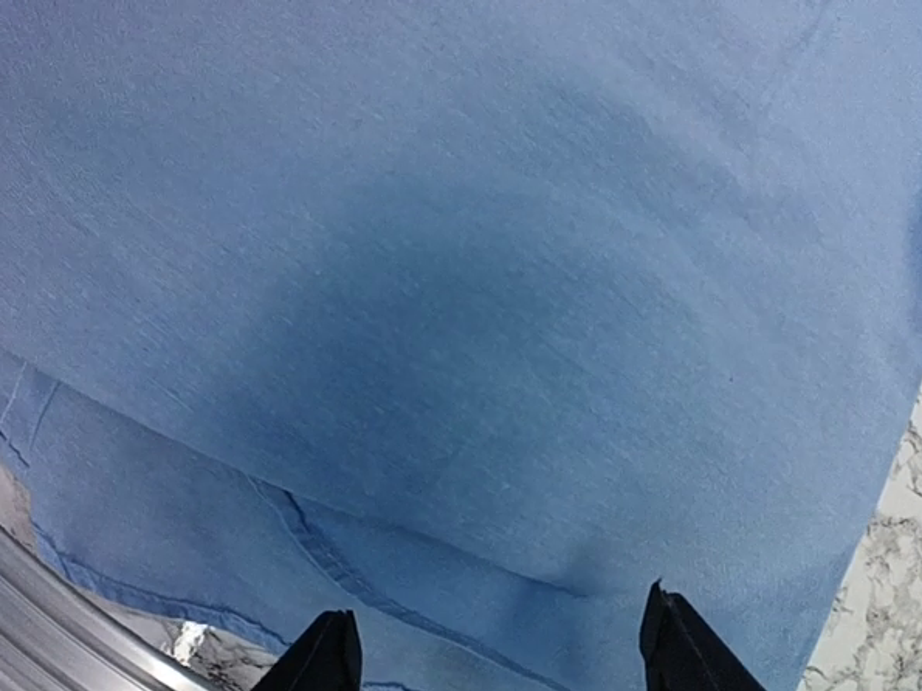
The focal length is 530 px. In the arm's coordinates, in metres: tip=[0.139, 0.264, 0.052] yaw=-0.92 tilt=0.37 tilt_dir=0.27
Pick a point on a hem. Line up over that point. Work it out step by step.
Hem: at (388, 605)
Where the gripper would land: (465, 548)
Error right in the image ≈ -0.022 m
Error up in the image ≈ -0.017 m
Image right, in the arm's axes = (cos(yaw), sin(yaw)) = (cos(-0.92), sin(-0.92)) = (0.606, -0.796)
Image up, in the arm's axes = (-sin(yaw), cos(yaw)) = (0.796, 0.606)
Move = error right × image right + error up × image up = -0.022 × (0.606, -0.796) + (-0.017) × (0.796, 0.606) = (-0.027, 0.007) m
Target = tip + move = (0.139, 0.264) + (-0.027, 0.007) = (0.112, 0.271) m
Length of the move = √((-0.027)² + 0.007²) = 0.028 m
Lined up before the move (within 0.02 m)? 0.028 ≥ 0.02, so no
